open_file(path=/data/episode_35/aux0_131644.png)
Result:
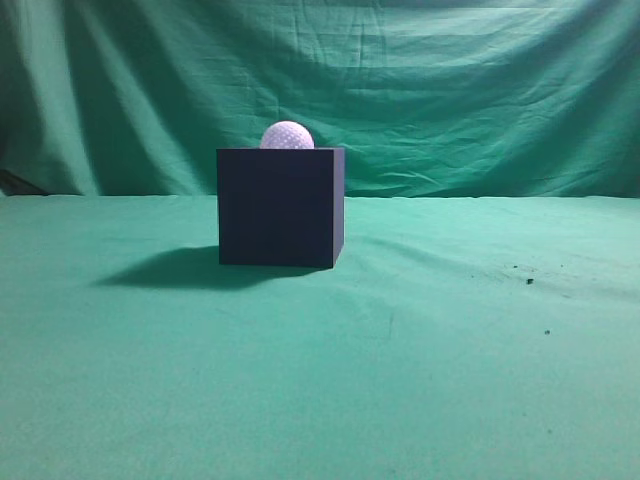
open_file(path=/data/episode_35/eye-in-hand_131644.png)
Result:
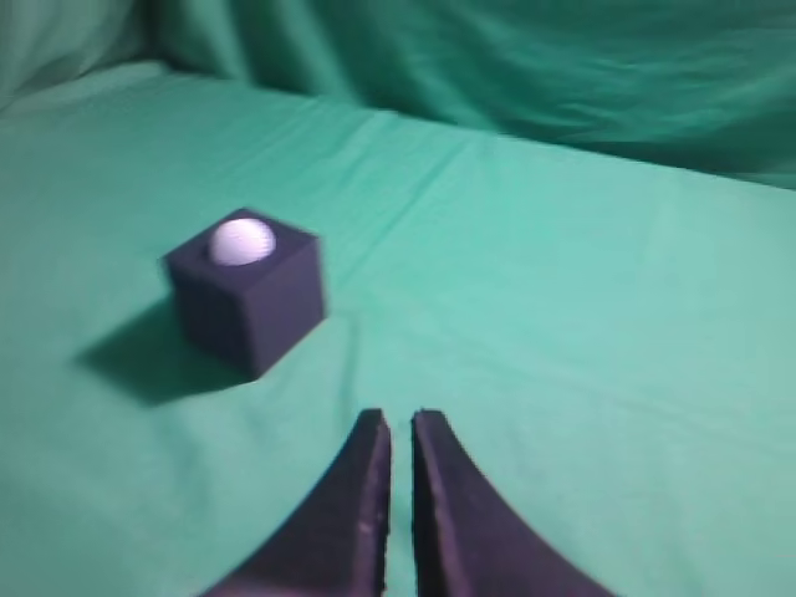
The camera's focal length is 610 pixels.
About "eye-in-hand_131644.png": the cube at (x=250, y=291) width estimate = 12.0 centimeters.
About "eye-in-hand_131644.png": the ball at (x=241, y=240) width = 4.6 centimeters.
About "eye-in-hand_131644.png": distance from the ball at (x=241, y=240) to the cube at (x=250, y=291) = 4.0 centimeters.
